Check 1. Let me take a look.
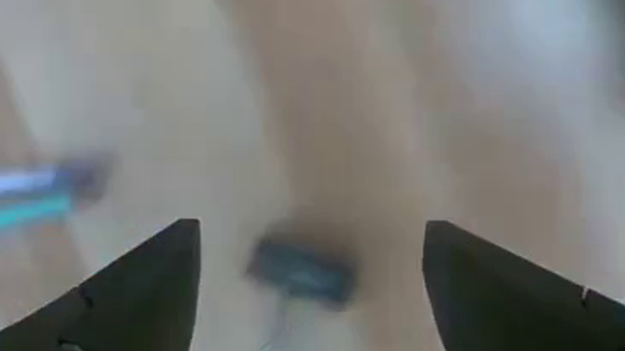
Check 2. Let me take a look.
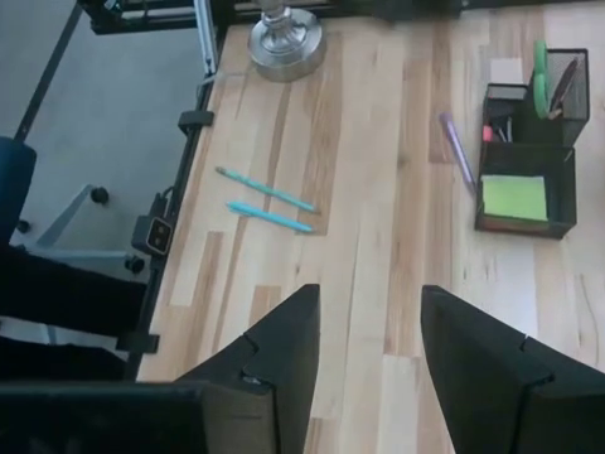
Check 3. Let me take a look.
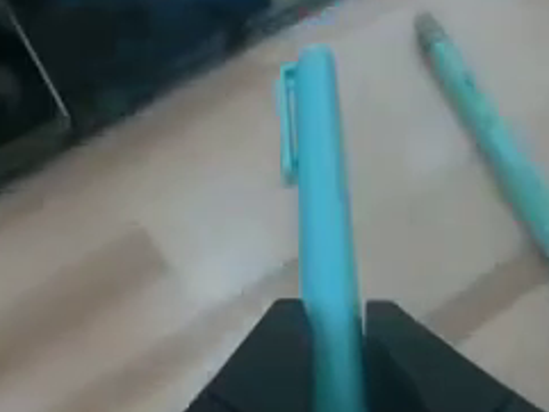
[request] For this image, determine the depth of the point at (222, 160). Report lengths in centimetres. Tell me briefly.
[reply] 21.1 centimeters from the camera.
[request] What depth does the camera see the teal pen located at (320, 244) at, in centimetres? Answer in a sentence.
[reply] The teal pen located at (320, 244) sits about 10.5 centimeters away.
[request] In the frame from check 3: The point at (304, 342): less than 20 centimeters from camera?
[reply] Yes
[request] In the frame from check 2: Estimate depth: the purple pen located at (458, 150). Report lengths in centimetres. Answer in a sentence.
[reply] The camera is 56.0 centimeters from the purple pen located at (458, 150).
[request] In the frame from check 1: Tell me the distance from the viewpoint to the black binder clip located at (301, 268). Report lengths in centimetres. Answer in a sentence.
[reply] I'd estimate 18.7 centimeters.
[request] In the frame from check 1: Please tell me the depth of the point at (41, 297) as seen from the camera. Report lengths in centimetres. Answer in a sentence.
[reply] It's 20.8 centimeters away.
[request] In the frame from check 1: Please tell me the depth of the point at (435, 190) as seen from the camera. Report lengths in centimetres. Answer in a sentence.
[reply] Its depth is about 17.9 centimeters.
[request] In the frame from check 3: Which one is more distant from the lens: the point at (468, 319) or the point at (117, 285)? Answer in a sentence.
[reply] That would be the point at (117, 285).
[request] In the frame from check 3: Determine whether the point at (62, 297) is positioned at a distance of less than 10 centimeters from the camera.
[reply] No
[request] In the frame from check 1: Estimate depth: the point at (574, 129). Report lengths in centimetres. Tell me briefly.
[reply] Depth: 17.0 centimeters.
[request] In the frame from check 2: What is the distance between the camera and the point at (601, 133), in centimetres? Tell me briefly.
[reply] Maybe 51.8 centimeters.
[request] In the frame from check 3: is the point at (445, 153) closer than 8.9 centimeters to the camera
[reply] No
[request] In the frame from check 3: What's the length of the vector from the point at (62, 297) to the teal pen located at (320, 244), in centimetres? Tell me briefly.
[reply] Estimated: 10.3 centimeters.
